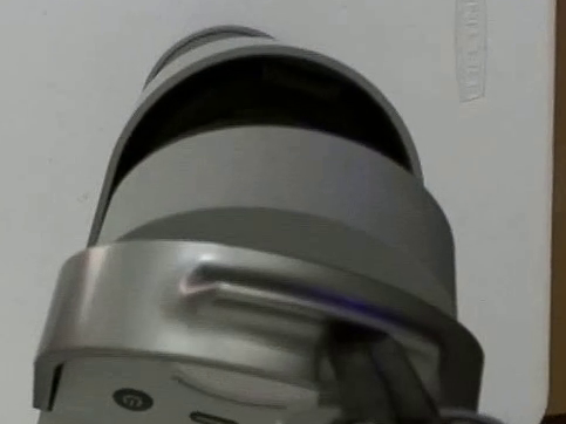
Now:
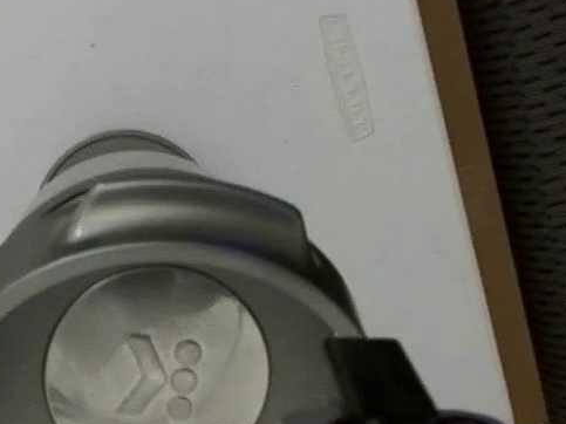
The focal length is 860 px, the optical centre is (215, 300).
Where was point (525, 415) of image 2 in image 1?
[560, 397]
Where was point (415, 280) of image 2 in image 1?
[488, 246]
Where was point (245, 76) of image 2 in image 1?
[374, 17]
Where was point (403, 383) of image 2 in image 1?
on the gripper
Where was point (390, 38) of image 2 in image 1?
[522, 7]
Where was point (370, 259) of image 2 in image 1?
[451, 217]
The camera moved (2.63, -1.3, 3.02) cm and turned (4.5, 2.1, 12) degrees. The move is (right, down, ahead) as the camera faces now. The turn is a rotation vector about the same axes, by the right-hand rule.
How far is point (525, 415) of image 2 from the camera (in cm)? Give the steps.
Same point in image 1: (560, 397)
Lens distortion: small
Corrected for the turn = (560, 397) rotated by (-4.5, -2.1, -12) degrees = (546, 393)
Disparity in y = 393 - 415 = -22 px
Pixels from centre = 393 - 300 = 93 px
Depth = (focal length * move down - pixels from centre * move ahead) / disparity = (860 * (-1.3) - 93 * 3.02) / (-22) = (-1118 - 280.86) / (-22) = -1398.86 / (-22) = 63.6 cm
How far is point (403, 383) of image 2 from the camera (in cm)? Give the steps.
Same point in image 1: it moves with the camera, so can't triangulate
Estimated depth ≈ 14.7 cm
